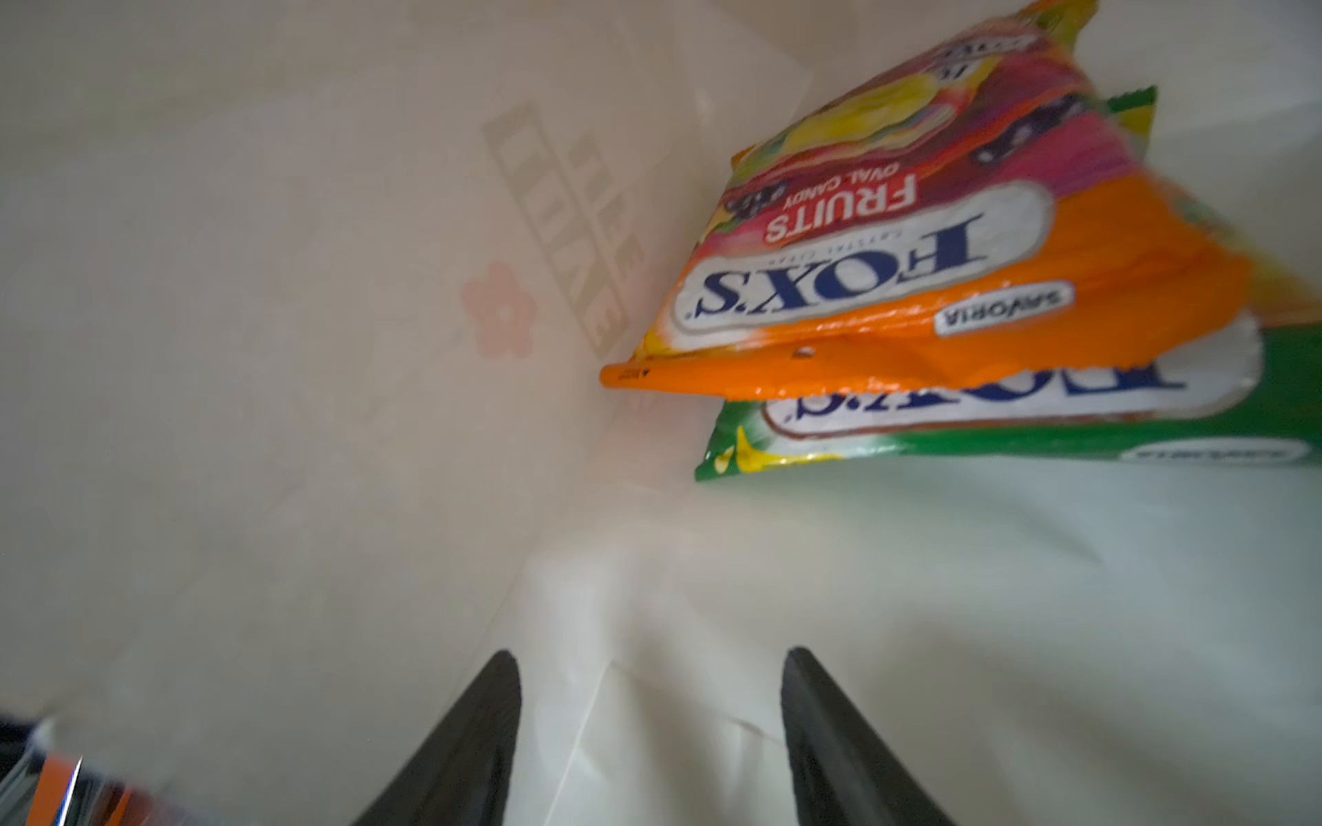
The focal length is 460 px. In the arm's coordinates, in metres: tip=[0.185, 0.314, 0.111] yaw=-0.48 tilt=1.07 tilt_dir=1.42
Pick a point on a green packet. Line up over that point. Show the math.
Green packet: pixel (1186, 414)
Spot straight below the gripper: (704, 675)
Gap right in the image ≈ 0.106 m
Gap up in the image ≈ 0.041 m
Image right, in the arm's axes = (cos(yaw), sin(yaw)) = (cos(-0.48), sin(-0.48)) = (0.887, -0.462)
Image up, in the arm's axes = (-sin(yaw), cos(yaw)) = (0.462, 0.887)
Move = gap right × image right + gap up × image up = 0.106 × (0.887, -0.462) + 0.041 × (0.462, 0.887) = (0.113, -0.013) m
New position = tip + move = (0.185, 0.314) + (0.113, -0.013) = (0.298, 0.301) m
Length of the move = √(0.113² + (-0.013)²) = 0.114 m
Lined up to begin with (within 0.02 m)? 0.114 ≥ 0.02, so no
